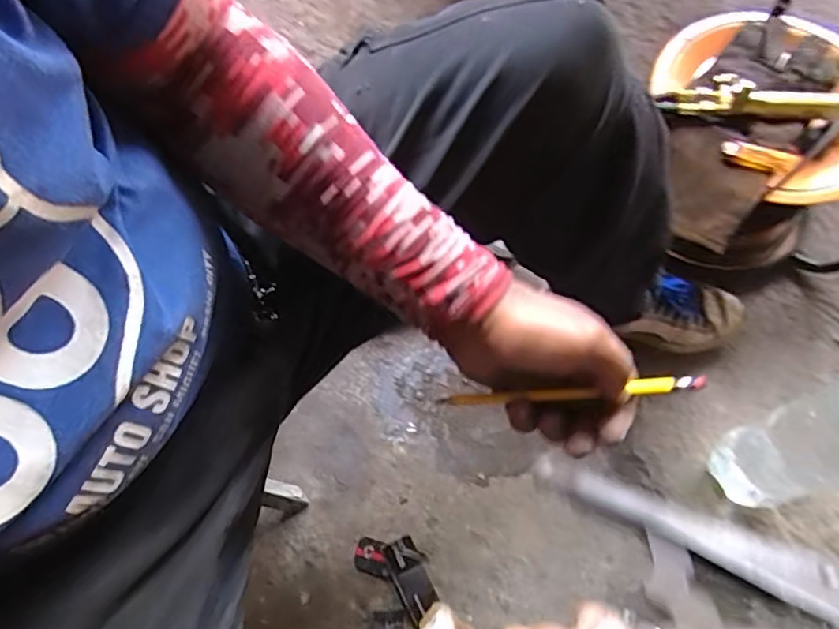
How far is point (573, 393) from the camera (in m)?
0.37
